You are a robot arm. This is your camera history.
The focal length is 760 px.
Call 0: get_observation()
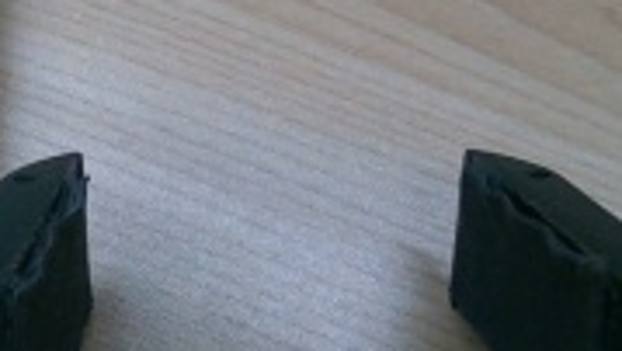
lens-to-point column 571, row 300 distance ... 7.3 cm
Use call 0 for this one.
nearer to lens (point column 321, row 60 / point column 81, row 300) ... point column 81, row 300
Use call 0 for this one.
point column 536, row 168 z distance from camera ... 9.0 cm
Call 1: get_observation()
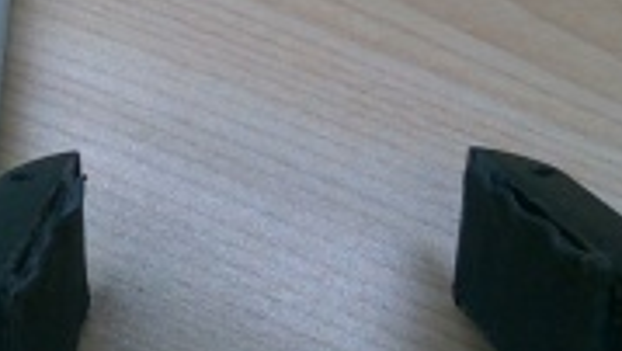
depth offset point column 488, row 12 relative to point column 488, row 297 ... 5.3 cm
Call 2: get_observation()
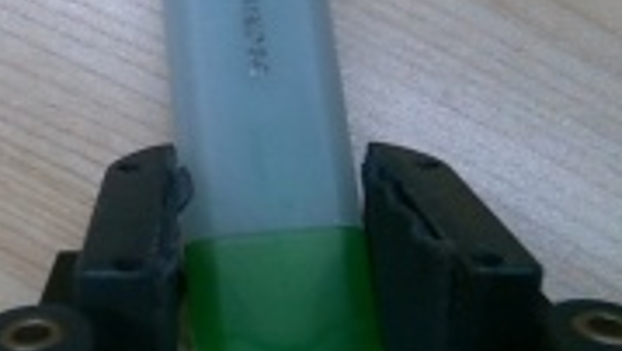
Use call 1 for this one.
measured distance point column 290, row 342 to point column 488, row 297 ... 3.1 cm
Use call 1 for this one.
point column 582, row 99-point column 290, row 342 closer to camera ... point column 290, row 342
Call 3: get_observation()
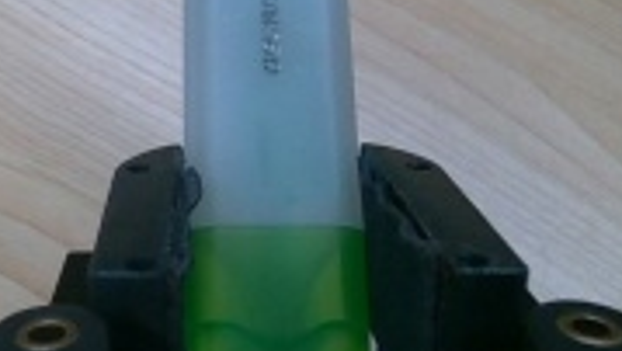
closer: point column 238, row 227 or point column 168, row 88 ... point column 238, row 227
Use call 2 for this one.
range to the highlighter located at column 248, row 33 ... 9.2 cm
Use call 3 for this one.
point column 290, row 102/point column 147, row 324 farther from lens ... point column 290, row 102
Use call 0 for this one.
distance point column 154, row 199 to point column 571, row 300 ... 6.5 cm
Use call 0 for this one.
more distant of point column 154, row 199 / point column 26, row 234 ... point column 154, row 199
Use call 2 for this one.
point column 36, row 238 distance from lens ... 11.0 cm
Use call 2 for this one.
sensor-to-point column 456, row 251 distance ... 7.3 cm
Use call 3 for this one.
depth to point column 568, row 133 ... 20.9 cm
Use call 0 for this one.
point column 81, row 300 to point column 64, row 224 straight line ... 2.0 cm
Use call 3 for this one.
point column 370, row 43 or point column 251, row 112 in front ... point column 251, row 112
